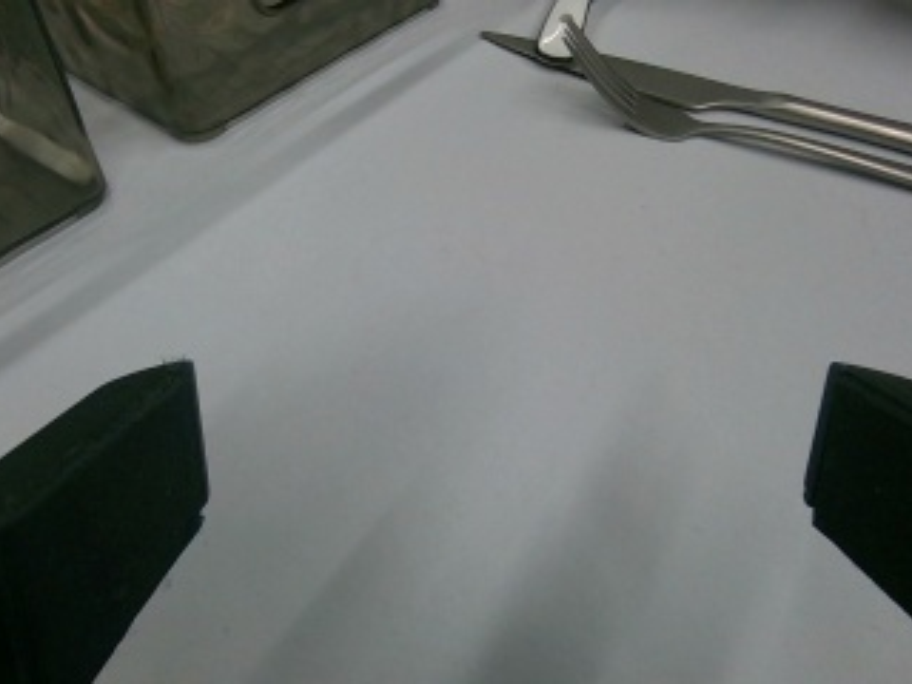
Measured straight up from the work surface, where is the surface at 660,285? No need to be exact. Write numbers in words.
zero centimetres
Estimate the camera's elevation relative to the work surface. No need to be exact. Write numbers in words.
fourteen centimetres
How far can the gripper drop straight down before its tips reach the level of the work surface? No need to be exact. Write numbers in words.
four centimetres
